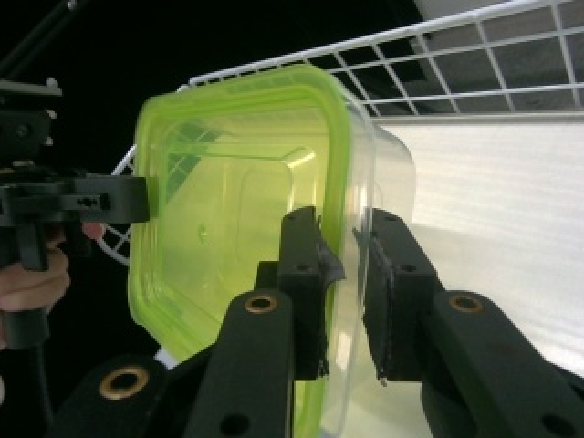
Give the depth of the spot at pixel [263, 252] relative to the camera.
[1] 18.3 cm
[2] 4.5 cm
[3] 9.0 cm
1

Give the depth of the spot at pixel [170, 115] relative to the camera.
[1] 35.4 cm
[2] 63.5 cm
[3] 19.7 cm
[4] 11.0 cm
3

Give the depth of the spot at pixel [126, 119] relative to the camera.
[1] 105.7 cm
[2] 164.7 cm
1

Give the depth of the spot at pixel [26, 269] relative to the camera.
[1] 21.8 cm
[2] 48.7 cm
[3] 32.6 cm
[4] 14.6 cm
1

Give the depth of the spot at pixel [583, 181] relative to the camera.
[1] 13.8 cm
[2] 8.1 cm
1

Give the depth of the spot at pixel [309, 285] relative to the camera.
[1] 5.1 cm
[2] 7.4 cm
2

